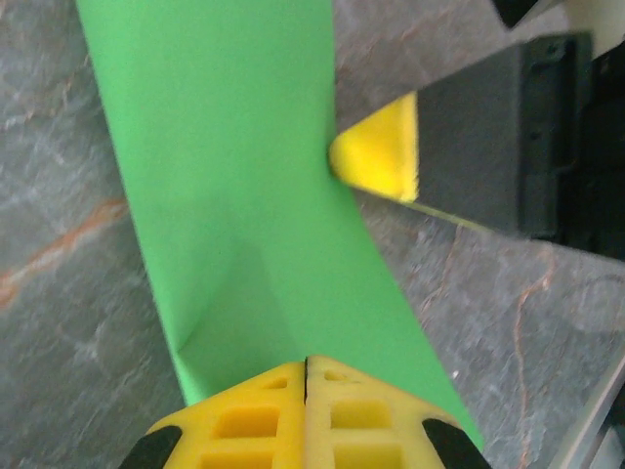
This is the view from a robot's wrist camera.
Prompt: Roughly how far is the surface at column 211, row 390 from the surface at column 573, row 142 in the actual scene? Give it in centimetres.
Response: 13.2 centimetres

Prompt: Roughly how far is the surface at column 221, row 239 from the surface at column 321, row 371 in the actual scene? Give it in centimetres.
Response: 5.6 centimetres

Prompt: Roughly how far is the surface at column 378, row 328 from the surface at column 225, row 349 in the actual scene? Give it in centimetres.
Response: 6.3 centimetres

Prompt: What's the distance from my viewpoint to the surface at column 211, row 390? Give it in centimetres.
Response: 11.0 centimetres

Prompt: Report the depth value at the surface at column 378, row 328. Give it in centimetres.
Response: 14.9 centimetres

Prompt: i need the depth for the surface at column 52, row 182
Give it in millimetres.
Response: 103 millimetres

